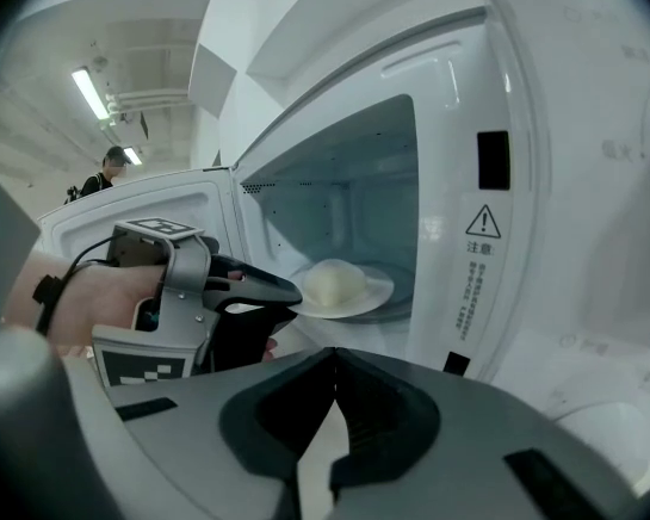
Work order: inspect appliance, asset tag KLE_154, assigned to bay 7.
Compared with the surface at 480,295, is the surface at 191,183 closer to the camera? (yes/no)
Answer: no
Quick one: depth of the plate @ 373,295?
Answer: The plate @ 373,295 sits about 20.1 centimeters away.
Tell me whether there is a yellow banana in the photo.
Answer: No, there isn't.
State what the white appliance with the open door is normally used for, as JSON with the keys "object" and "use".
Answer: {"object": "microwave", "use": "heating food"}
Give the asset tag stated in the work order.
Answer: The asset tag is KLE_154.
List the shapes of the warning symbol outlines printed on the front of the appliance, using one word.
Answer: Triangle
